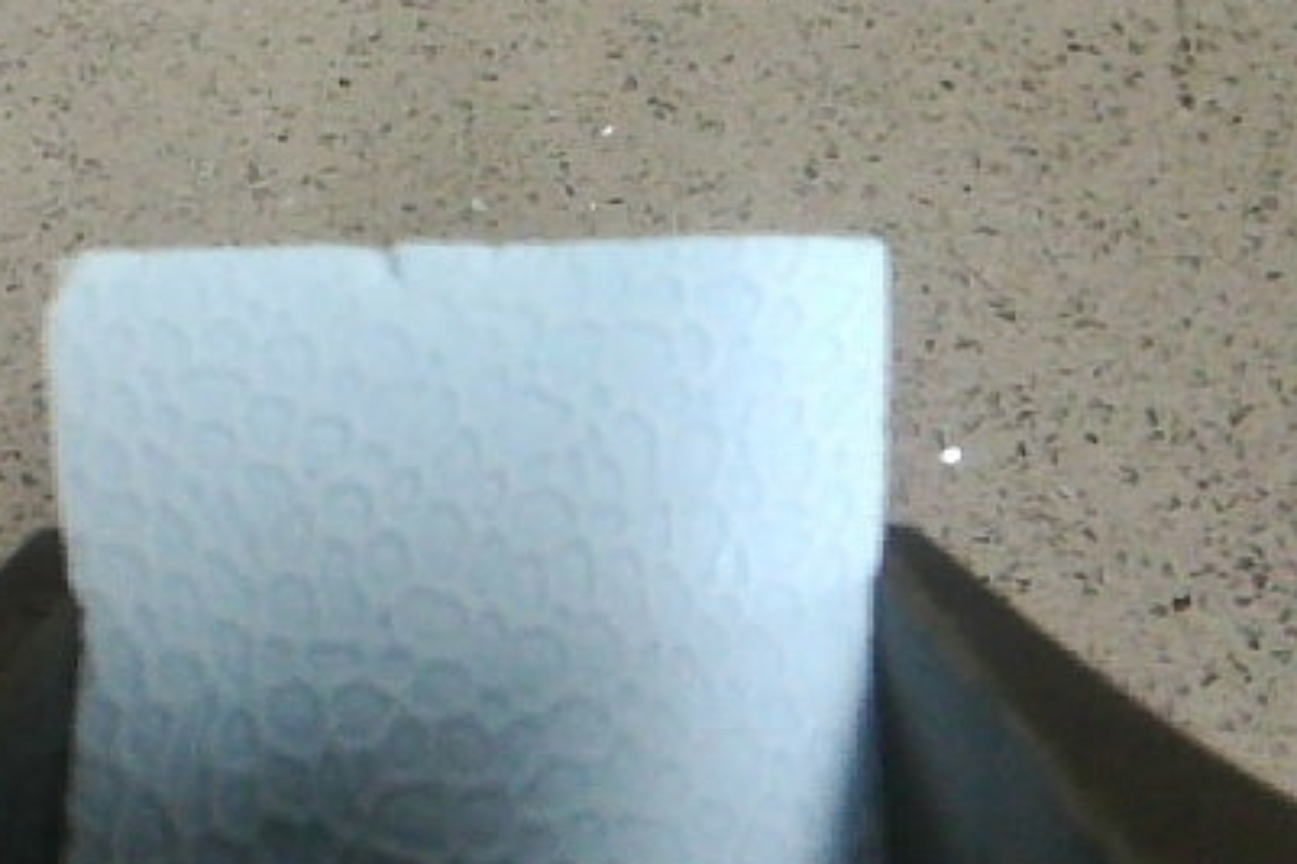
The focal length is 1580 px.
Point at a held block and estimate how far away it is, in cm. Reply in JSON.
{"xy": [464, 632], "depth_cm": 9.9}
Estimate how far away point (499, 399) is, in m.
0.101
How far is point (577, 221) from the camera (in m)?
0.283
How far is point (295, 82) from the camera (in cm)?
30.2
